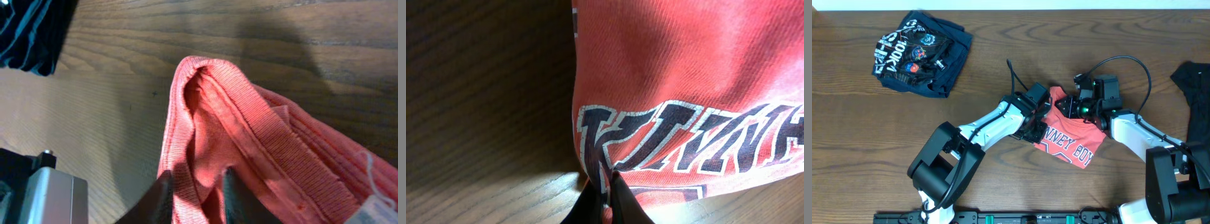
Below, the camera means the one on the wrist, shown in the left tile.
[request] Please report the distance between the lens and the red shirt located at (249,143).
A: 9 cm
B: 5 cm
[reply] A
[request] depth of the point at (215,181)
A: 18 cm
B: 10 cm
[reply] B
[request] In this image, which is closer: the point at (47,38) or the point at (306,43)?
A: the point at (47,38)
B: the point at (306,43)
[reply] B
